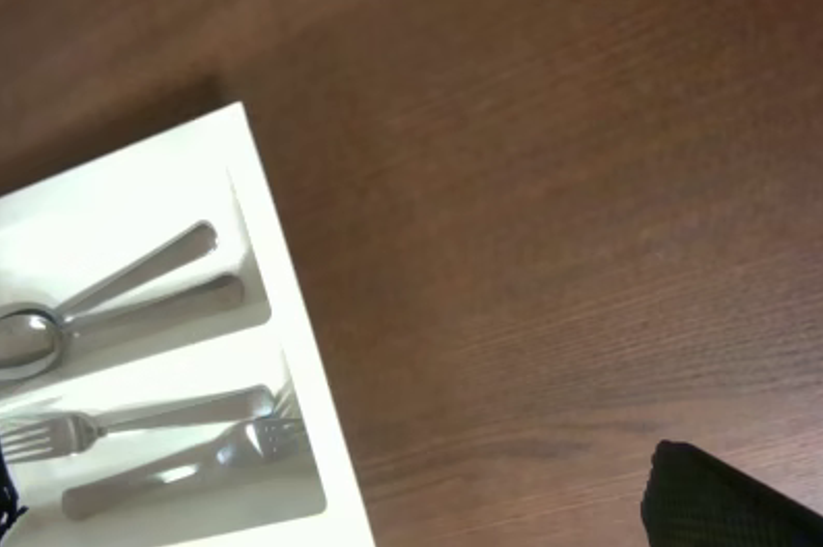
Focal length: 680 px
The metal spoon sideways from the fingers: how far?
A) right 7.8 in
B) left 7.8 in
B)
how much further does the gripper need to advance to be level with the metal spoon
A) 11.4 in
B) 6.7 in
C) 19.2 in
A)
Side offset from my fingertips to the fork @ 59,436?
A) left 6.8 in
B) right 6.8 in
A)
